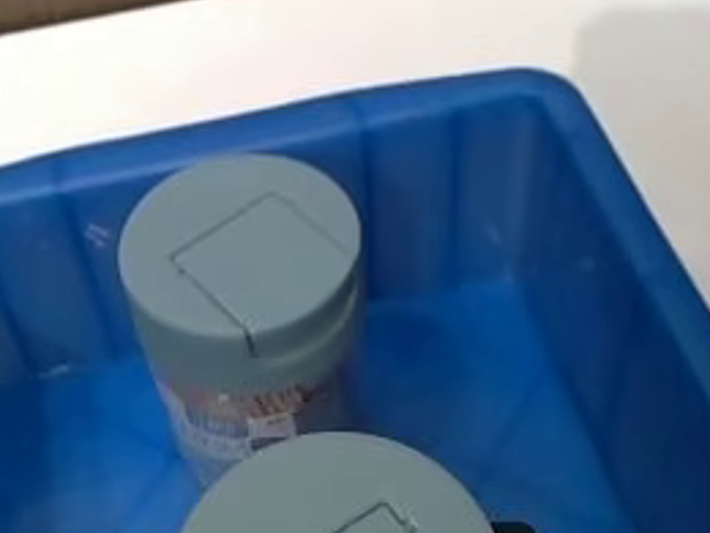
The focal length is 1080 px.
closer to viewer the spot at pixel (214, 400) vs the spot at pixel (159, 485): The spot at pixel (214, 400)
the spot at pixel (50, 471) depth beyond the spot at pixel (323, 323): 66 mm
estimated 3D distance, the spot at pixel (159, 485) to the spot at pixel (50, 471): 28 mm
